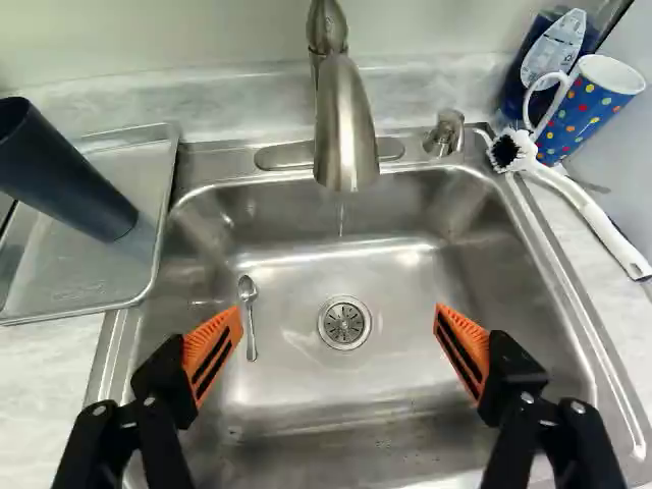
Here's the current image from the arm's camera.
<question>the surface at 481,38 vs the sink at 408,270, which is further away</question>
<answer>The sink at 408,270</answer>
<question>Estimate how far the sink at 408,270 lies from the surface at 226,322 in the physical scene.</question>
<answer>46.8 centimetres</answer>
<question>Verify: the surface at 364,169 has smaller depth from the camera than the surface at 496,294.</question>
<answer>Yes</answer>
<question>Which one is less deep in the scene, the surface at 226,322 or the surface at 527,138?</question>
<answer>The surface at 226,322</answer>
